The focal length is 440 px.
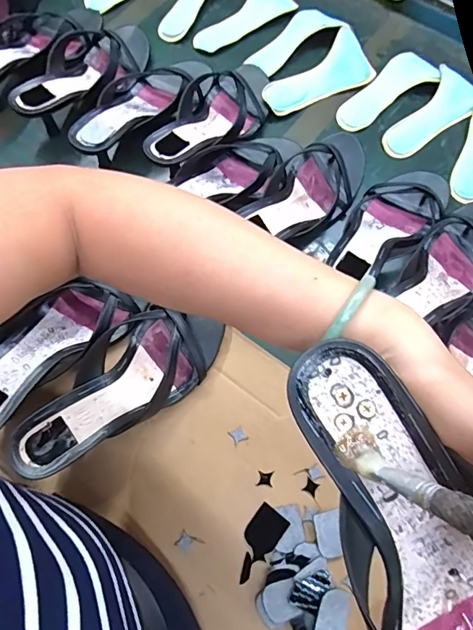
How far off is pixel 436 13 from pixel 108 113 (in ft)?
1.803

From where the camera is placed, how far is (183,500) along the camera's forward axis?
1.354 feet

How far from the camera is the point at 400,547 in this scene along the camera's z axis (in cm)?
22.5

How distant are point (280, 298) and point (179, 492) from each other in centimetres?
26.1

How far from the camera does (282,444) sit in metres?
0.428

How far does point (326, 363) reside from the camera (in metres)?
0.232

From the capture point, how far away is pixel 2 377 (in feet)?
1.303

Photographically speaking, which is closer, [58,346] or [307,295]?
[307,295]

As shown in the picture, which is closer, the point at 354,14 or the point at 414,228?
the point at 414,228

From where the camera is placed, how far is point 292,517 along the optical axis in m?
0.406

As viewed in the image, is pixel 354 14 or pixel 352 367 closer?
pixel 352 367

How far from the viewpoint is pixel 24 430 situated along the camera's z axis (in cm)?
37.7

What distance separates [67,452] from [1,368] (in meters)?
0.103

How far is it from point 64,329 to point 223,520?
247mm

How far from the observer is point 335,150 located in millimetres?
537

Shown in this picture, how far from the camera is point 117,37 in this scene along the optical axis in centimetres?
62.7

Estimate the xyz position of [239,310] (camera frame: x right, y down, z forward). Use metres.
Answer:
(0.001, -0.003, 0.252)

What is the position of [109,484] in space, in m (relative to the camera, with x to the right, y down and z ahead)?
(-0.121, 0.161, 0.414)

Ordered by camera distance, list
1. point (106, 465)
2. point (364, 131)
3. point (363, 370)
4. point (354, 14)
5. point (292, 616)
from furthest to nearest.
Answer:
point (354, 14), point (364, 131), point (106, 465), point (292, 616), point (363, 370)

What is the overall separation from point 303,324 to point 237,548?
263 millimetres

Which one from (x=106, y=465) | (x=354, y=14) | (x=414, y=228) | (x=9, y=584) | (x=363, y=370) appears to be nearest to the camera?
(x=9, y=584)

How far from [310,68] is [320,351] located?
1.844 ft

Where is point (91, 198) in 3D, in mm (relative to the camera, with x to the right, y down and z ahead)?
(-82, -66, 248)
